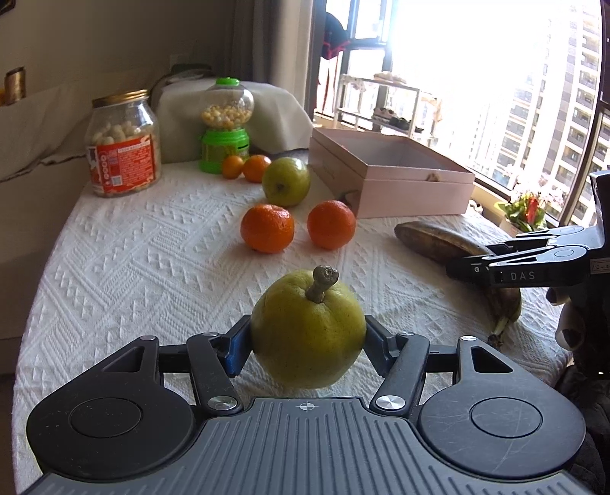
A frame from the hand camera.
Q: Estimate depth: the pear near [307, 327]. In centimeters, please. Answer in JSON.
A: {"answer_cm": 10.7}
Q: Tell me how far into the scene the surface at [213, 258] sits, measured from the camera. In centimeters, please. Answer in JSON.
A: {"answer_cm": 24.9}
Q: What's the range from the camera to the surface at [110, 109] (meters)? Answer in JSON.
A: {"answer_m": 0.278}
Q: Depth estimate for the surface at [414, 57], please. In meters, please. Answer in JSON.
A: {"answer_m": 2.071}
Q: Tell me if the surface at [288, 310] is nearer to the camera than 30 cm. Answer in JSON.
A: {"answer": true}
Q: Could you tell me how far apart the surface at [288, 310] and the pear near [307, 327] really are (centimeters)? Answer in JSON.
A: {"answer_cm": 1.0}
